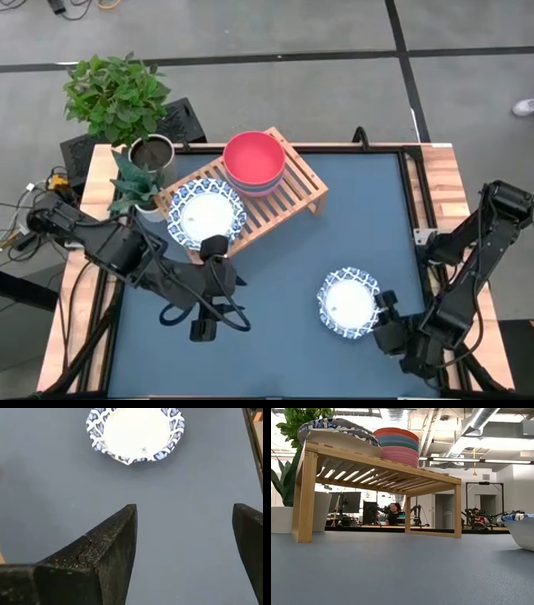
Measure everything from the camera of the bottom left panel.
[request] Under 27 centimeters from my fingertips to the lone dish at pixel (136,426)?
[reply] No
